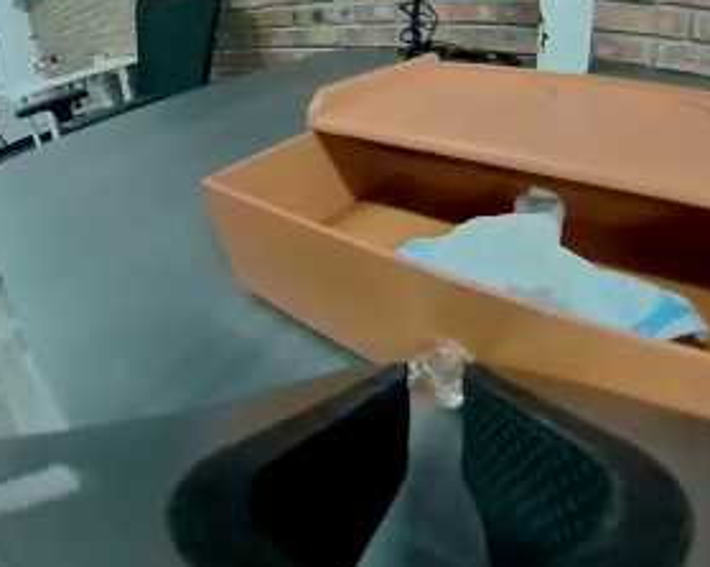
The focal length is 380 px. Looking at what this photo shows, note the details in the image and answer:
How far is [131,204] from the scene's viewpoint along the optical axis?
0.302 metres

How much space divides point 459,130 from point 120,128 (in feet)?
1.794

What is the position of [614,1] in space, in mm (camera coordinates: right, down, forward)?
(449, -478, 450)

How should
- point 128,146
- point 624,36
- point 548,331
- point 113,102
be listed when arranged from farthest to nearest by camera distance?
point 113,102 > point 624,36 > point 128,146 > point 548,331

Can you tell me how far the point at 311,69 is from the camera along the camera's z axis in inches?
26.15

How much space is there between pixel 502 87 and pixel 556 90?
2.9 centimetres

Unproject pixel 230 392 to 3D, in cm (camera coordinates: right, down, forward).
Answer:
(-5.1, 4.6, 16.3)

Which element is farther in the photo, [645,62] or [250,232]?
[645,62]

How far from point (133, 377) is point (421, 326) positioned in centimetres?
13.1

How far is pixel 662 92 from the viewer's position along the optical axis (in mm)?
142

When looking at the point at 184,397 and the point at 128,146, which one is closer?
the point at 184,397

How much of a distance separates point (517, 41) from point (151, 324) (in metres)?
0.766

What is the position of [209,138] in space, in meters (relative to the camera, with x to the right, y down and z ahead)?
(-0.167, -0.153, 0.406)

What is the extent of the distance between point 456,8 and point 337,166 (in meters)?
0.695

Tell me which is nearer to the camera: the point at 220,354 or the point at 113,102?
the point at 220,354

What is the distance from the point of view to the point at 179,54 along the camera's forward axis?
99.6 cm

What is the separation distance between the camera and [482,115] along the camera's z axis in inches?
5.94

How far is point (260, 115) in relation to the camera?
0.452m

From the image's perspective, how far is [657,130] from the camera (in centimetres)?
11.9

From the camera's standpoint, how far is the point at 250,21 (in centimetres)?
100.7

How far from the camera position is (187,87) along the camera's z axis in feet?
3.318

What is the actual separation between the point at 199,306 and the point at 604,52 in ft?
2.465

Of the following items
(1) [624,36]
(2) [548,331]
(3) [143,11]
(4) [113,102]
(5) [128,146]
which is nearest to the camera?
(2) [548,331]
